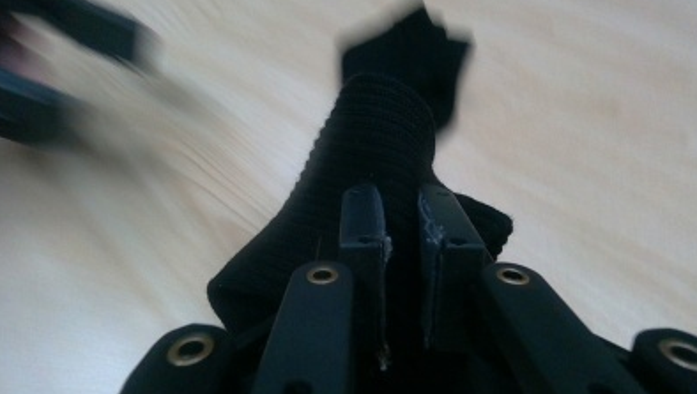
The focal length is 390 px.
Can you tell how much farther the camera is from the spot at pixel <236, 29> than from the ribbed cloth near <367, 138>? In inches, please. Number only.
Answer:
8.7
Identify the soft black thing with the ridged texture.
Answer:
It's a piece of ribbed knit fabric, possibly a sock.
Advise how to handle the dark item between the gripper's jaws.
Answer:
Pinch a fold of it firmly and lift slowly so the soft material doesn't slip out.
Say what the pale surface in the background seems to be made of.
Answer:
It seems to be made of light wood or a wood-look laminate.
